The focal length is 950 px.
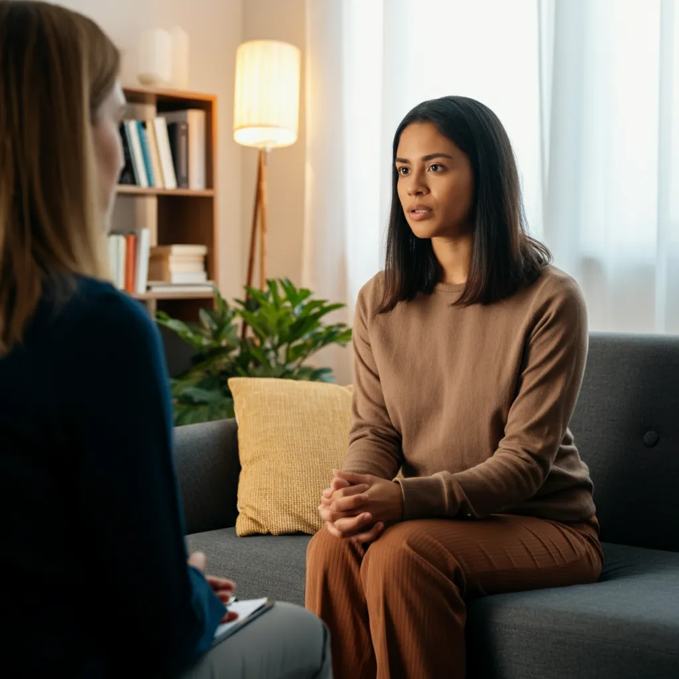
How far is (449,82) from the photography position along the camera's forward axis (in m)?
2.95

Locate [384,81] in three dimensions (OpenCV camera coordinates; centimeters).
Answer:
(15, -85, 313)

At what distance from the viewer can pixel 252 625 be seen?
1.02m

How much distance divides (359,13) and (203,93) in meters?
0.79

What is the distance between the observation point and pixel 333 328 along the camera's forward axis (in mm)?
3250

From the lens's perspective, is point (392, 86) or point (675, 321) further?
point (392, 86)

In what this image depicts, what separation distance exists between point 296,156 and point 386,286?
1903 mm

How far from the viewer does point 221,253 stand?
12.9 ft

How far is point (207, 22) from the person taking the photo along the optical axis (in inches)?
150

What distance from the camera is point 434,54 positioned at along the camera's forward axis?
118 inches

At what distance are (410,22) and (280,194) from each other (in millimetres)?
987

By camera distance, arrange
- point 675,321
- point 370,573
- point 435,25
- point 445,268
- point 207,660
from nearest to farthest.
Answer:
1. point 207,660
2. point 370,573
3. point 445,268
4. point 675,321
5. point 435,25

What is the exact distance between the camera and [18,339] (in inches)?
31.9

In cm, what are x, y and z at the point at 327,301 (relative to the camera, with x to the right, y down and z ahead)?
(-4, -13, 317)

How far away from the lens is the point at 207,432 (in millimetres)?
2248

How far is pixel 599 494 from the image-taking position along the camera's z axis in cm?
204

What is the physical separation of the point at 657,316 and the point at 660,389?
1.72ft

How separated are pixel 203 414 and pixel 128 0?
5.78 ft

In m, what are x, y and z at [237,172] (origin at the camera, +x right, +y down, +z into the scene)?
(-0.43, -0.70, 3.99)

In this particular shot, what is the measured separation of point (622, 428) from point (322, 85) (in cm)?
190

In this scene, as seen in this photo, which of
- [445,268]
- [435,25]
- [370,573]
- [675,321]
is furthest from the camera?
[435,25]

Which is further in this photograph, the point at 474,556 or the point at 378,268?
the point at 378,268

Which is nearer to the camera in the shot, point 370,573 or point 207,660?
point 207,660
